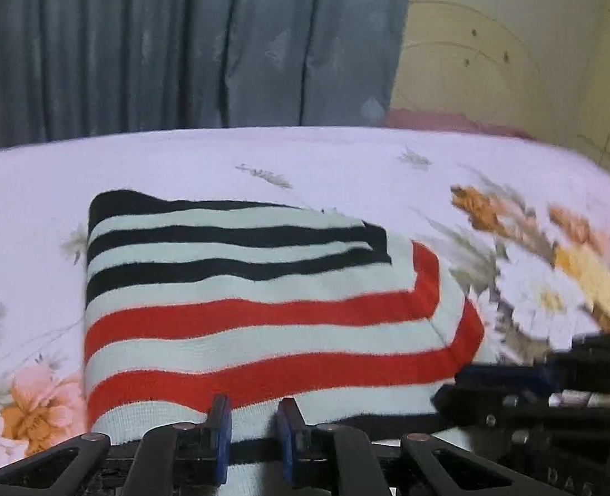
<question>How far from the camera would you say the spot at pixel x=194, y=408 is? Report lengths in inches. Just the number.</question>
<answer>5.9</answer>
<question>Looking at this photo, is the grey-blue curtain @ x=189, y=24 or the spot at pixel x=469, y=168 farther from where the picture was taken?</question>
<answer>grey-blue curtain @ x=189, y=24</answer>
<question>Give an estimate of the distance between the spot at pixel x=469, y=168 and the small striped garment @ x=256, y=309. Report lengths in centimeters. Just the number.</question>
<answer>47.3</answer>
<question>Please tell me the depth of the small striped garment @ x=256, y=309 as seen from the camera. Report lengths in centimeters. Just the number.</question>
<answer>20.4</answer>
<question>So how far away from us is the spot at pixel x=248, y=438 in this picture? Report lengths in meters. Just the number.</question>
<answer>0.148</answer>
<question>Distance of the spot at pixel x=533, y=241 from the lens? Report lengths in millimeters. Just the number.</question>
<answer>432</answer>
